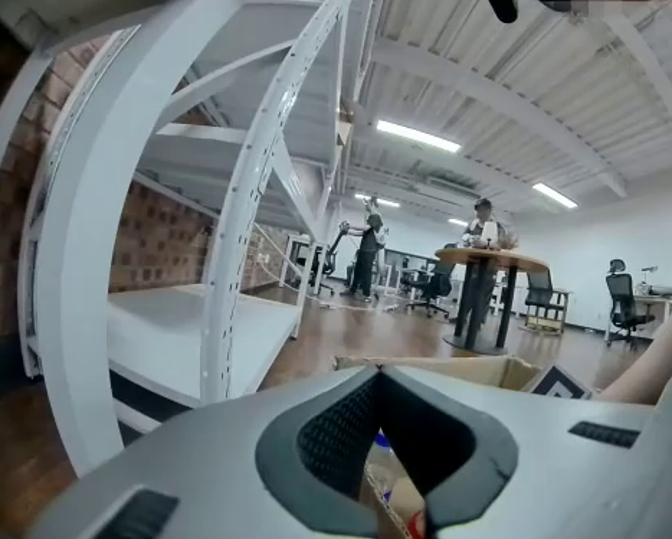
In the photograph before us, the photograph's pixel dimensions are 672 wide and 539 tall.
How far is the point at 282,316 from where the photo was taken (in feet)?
3.239

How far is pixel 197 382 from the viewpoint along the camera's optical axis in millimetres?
373

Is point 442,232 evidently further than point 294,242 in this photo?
Yes

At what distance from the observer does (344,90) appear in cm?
98.4

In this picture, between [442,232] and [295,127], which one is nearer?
[295,127]

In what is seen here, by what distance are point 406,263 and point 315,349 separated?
386.8 cm

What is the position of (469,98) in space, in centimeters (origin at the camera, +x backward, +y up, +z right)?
(-199.5, 225.7, 166.2)

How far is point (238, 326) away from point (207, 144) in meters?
0.582

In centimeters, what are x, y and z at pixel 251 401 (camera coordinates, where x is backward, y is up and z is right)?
(-7.3, -4.7, -3.2)

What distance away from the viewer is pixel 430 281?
10.002 ft

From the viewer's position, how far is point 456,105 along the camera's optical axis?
221.0 centimetres

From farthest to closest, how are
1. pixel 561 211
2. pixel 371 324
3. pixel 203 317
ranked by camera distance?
pixel 561 211
pixel 371 324
pixel 203 317

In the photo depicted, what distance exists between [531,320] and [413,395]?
4.444 meters

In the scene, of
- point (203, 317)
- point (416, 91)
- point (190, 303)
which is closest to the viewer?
point (203, 317)

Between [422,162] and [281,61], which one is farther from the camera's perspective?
[422,162]

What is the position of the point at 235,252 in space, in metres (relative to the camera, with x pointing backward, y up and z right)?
(-0.272, 0.019, -0.128)

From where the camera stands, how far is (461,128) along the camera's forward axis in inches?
103.23

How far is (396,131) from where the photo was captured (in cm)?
247.4

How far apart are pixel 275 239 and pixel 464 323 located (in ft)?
7.320

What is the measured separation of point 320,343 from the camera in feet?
4.065

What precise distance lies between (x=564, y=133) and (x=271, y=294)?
437.0 centimetres

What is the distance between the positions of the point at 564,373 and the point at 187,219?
4.296ft

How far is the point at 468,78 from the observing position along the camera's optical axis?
1622 mm
